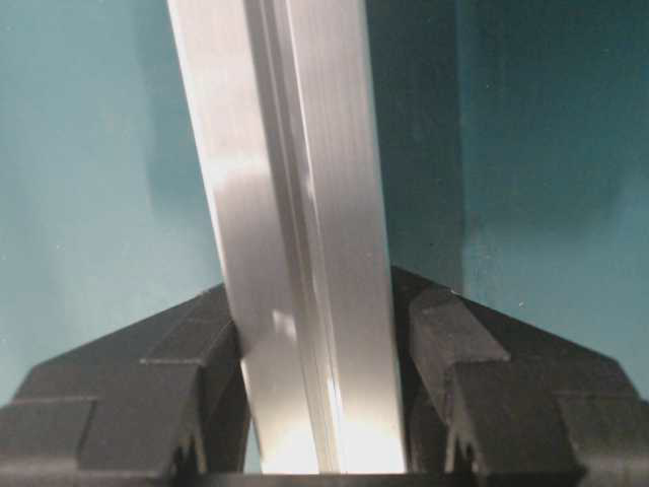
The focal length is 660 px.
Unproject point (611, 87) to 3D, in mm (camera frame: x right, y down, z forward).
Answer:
(68, -39, 154)

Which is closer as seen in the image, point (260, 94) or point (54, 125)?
point (260, 94)

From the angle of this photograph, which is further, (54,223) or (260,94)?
(54,223)

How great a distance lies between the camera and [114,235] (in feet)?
0.570

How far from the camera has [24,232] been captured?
0.174 metres

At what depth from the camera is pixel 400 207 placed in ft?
0.550

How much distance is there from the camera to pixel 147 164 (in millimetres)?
165

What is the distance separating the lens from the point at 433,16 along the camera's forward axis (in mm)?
148

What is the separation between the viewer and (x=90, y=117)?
16.0 cm

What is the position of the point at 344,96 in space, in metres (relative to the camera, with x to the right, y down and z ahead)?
(0.004, -0.025, 0.107)

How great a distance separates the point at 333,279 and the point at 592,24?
88mm

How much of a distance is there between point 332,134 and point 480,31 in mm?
61

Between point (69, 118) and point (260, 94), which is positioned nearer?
point (260, 94)

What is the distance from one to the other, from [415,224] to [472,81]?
0.124 ft

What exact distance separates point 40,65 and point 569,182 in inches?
5.15

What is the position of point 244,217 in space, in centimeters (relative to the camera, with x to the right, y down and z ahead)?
(-1.3, -0.6, 11.2)

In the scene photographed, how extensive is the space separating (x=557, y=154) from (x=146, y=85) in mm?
101

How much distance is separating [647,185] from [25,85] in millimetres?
153

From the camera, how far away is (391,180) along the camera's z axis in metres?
0.164

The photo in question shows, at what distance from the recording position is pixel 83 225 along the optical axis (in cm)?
17.3

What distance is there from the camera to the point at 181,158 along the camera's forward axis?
16.4cm
